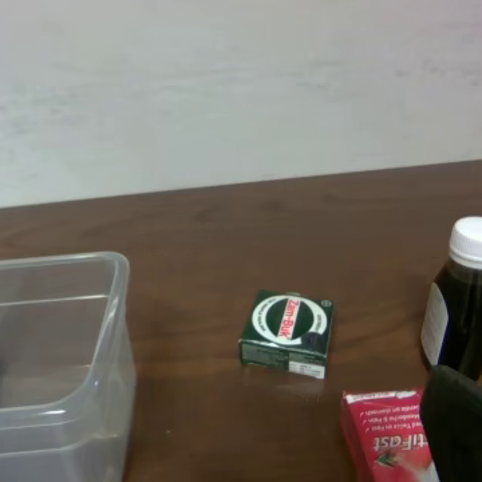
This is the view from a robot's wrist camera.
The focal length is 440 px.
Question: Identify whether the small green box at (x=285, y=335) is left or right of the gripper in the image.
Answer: Right

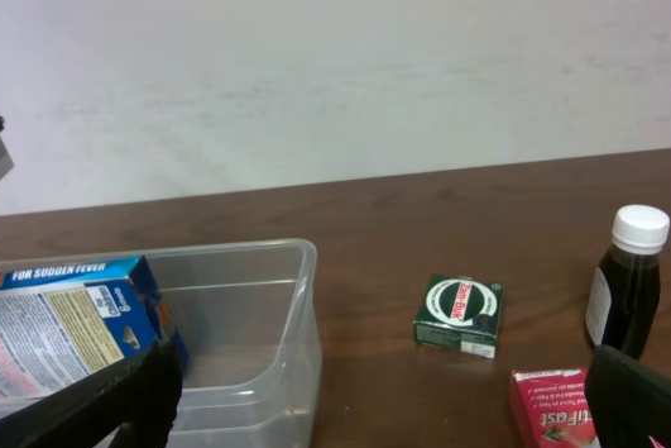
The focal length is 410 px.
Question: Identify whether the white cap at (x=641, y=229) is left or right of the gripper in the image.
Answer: Right

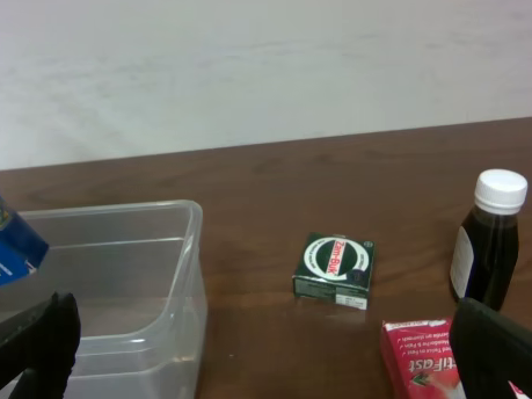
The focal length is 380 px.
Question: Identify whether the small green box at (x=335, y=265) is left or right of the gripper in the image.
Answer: Right

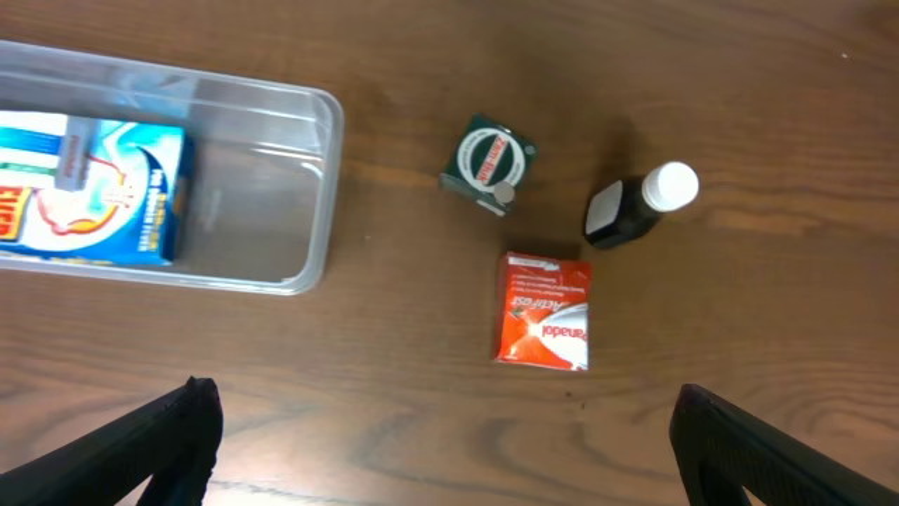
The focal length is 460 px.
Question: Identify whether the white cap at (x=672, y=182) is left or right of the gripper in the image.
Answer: Right

